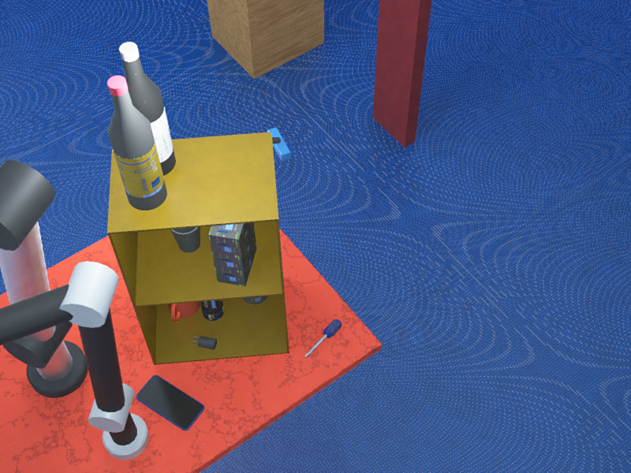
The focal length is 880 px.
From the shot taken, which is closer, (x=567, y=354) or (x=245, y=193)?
(x=245, y=193)

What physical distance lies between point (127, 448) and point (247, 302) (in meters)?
0.453

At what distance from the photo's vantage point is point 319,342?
2097 millimetres

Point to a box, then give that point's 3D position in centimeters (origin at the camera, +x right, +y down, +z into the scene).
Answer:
(233,251), at (-16.7, 3.1, 178.8)

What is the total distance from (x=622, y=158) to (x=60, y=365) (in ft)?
8.174

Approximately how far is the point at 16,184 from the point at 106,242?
0.851 meters

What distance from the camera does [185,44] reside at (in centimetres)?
400.2

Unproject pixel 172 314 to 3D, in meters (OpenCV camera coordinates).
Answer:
(-0.336, 0.182, 2.075)

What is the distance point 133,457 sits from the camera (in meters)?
1.949

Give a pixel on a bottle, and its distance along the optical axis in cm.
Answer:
(135, 150), 154.1 cm

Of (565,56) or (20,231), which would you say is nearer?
(20,231)

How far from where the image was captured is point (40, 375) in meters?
2.036

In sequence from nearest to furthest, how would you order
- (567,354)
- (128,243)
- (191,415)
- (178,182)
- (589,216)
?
1. (178,182)
2. (128,243)
3. (191,415)
4. (567,354)
5. (589,216)

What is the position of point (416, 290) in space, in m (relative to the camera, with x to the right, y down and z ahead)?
(0.367, 0.197, 3.229)

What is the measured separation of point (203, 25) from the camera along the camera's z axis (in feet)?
13.367

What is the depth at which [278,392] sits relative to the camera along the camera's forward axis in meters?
2.041

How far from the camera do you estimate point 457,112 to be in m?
3.739

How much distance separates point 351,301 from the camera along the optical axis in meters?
3.206

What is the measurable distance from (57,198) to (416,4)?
1.583 metres
